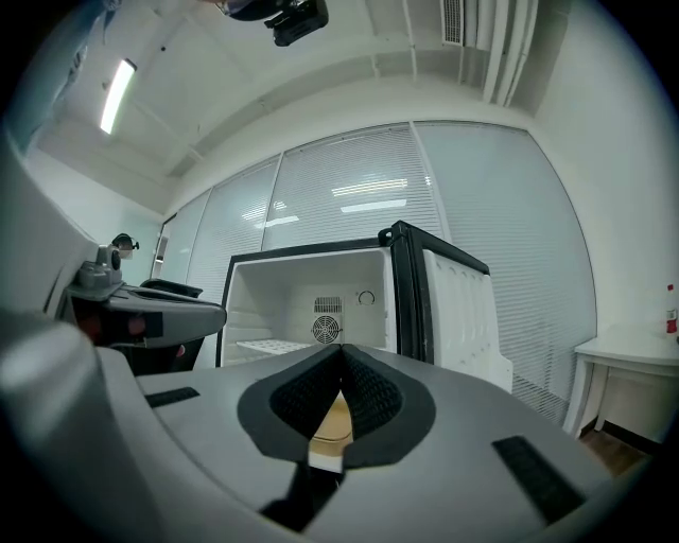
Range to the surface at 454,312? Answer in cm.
Approximately 23.7 centimeters.
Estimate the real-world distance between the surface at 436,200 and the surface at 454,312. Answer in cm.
Approximately 73.2 centimeters.
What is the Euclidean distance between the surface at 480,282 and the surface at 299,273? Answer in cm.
Approximately 47.6 centimeters.
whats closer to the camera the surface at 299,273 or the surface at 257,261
The surface at 257,261.
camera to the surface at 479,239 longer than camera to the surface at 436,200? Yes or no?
No.
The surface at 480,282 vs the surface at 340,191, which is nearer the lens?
The surface at 480,282.
